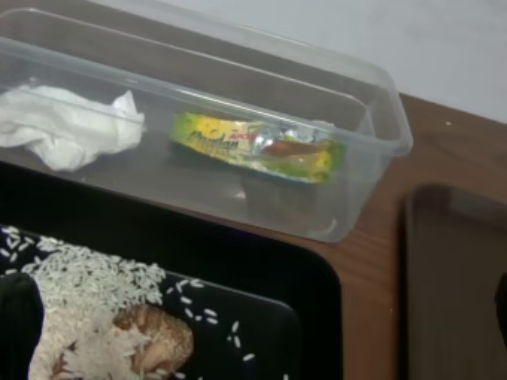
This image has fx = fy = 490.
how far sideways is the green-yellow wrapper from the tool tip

Left 1 centimeter

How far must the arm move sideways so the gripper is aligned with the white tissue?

Left 14 centimeters

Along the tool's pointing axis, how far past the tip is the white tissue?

21 centimeters

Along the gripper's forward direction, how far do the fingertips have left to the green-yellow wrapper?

20 centimeters

